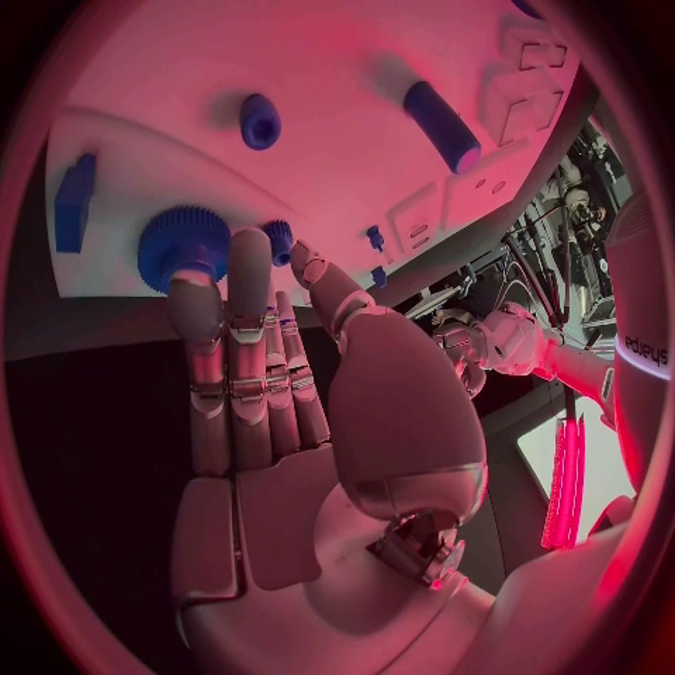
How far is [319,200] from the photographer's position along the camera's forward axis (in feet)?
0.385

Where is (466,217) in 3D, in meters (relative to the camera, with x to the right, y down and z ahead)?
(0.198, -0.142, 0.217)

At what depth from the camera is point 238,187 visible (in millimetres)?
82

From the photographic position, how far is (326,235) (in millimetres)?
159

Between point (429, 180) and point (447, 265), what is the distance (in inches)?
16.57

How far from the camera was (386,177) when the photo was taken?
0.390 feet

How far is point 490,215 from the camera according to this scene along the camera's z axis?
25.0 cm

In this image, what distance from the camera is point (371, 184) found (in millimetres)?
121

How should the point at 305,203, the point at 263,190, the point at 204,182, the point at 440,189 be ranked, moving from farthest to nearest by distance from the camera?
1. the point at 440,189
2. the point at 305,203
3. the point at 263,190
4. the point at 204,182

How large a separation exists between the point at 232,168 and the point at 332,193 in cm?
6.9

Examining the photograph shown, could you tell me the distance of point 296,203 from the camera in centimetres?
11.2

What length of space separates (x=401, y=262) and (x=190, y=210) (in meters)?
0.300

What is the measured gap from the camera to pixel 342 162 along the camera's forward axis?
95mm

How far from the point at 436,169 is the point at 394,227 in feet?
0.227

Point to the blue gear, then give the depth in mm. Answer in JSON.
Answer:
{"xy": [179, 246], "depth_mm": 77}

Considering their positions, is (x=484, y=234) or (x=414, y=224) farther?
(x=484, y=234)

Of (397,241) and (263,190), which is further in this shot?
(397,241)

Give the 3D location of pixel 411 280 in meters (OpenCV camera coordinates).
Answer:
(0.202, -0.116, 0.451)
